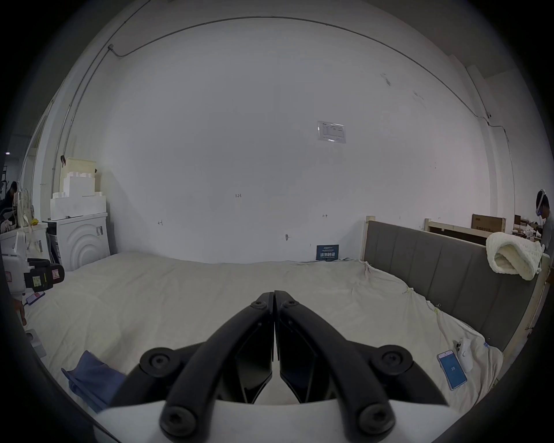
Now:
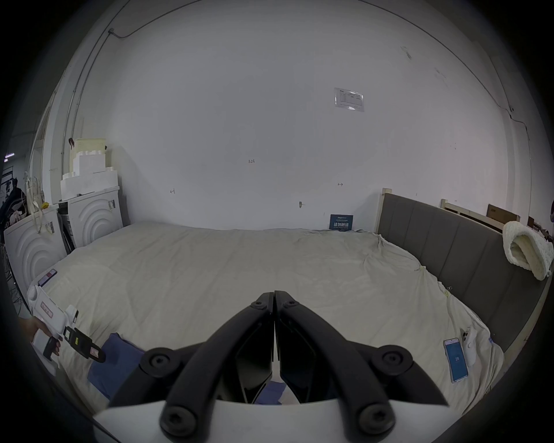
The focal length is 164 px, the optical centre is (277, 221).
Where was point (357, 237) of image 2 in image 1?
[344, 266]
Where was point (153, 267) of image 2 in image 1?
[143, 301]
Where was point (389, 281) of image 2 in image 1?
[378, 307]
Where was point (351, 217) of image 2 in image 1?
[336, 247]
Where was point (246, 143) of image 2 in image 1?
[233, 178]
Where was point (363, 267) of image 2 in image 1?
[351, 295]
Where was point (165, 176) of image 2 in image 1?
[153, 207]
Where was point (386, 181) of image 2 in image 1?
[369, 209]
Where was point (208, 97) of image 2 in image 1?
[197, 129]
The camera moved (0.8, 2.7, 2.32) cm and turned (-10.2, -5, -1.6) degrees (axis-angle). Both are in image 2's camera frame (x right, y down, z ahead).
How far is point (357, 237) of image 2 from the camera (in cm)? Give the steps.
Match in image 1: (344, 266)
Lens distortion: too large to triangulate
Estimated depth ≈ 94.1 cm
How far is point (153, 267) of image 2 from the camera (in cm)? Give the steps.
Match in image 1: (143, 301)
Lens distortion: too large to triangulate
Estimated depth ≈ 55.9 cm
